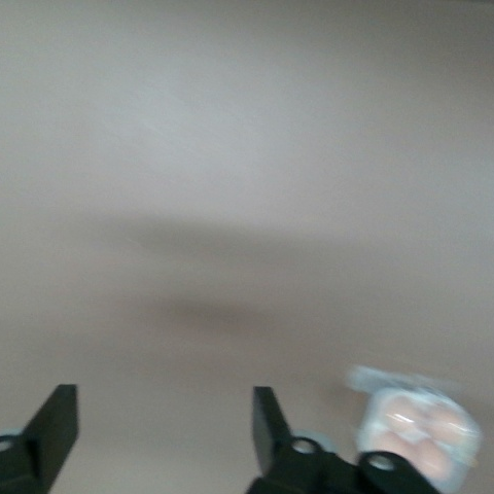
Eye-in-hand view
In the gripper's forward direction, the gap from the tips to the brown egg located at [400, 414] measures 0.276 m.
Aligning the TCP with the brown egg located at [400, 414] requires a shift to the right.
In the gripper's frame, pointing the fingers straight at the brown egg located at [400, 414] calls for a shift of 0.250 m to the right and 0.148 m down.
